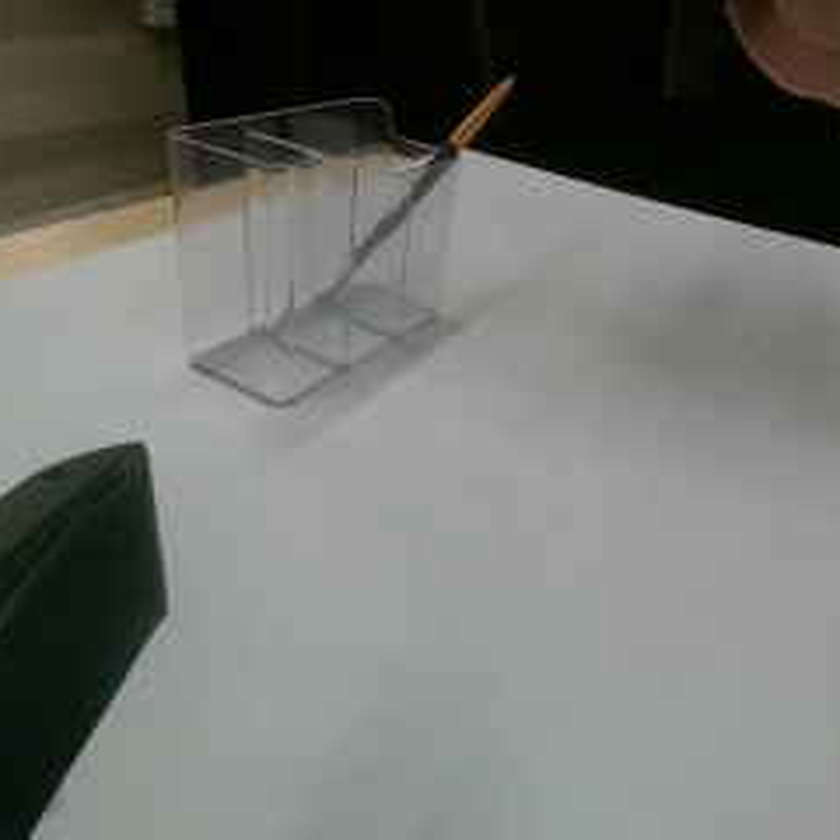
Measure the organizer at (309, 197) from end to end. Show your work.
Real span ≈ 12.4 cm
Edges: (307, 111), (334, 376)
Span in the image = √((334 - 307)² + (376 - 111)²) = 266 px
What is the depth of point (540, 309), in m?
0.43
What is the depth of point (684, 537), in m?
0.28
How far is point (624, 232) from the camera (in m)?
0.56
